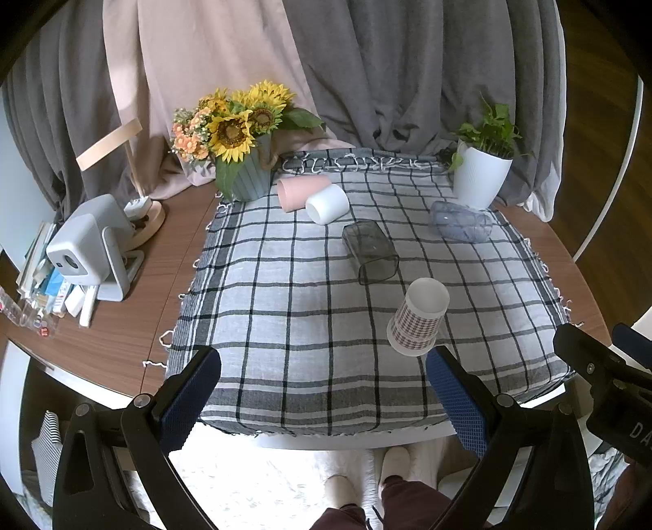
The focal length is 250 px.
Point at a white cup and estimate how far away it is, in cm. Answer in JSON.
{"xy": [327, 204], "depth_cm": 45.0}
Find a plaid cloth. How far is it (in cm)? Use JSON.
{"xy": [285, 293], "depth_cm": 38.6}
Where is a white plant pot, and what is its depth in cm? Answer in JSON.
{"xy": [481, 179], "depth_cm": 45.0}
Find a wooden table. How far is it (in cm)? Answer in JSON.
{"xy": [155, 285], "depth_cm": 41.8}
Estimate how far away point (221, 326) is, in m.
0.352
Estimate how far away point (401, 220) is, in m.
0.488
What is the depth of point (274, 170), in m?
0.622
